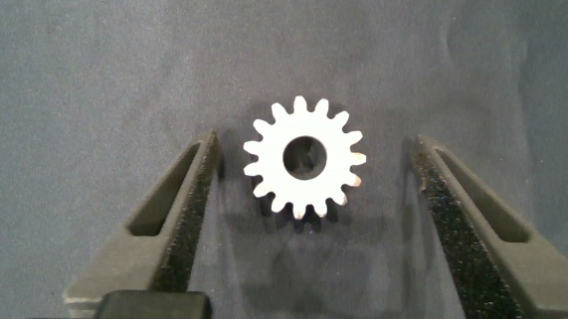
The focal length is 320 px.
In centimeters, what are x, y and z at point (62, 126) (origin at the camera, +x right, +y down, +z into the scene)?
(-9.0, -1.3, 13.1)

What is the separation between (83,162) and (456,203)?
138mm

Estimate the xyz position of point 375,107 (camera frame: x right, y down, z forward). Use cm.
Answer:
(3.9, -2.2, 13.5)

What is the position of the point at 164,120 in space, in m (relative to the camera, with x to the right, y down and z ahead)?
(-0.049, -0.016, 0.132)

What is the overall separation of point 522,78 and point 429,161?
0.228ft

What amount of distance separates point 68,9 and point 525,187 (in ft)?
0.679

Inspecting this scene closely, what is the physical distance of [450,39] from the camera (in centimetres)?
13.4

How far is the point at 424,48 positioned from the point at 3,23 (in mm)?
171

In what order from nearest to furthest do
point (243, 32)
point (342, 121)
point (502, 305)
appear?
point (502, 305) → point (342, 121) → point (243, 32)

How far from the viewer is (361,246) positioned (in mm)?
139

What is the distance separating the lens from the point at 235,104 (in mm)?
133

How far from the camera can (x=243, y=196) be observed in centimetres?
13.6

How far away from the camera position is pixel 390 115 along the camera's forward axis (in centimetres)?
13.5

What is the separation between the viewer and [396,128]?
0.446 ft

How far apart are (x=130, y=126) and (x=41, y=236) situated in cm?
5.9

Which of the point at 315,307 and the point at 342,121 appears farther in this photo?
the point at 315,307

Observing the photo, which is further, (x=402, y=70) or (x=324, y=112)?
(x=402, y=70)

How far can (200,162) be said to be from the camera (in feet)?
0.340

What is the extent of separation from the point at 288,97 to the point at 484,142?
0.087 metres

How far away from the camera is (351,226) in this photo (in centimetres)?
13.8

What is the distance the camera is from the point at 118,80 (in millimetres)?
131

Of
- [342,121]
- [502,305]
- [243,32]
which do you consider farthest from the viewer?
[243,32]
